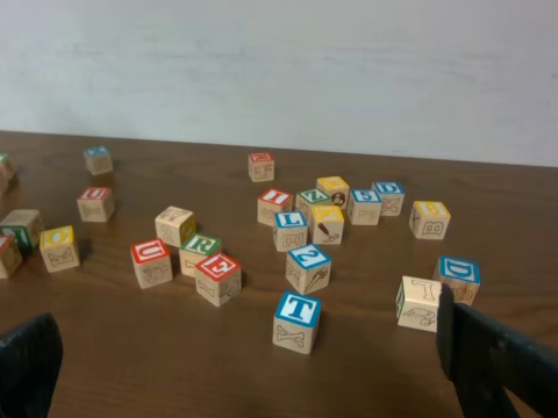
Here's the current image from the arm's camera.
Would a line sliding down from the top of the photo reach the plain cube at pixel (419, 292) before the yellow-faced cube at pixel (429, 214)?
no
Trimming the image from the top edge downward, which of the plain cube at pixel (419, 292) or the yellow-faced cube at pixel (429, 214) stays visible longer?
the plain cube
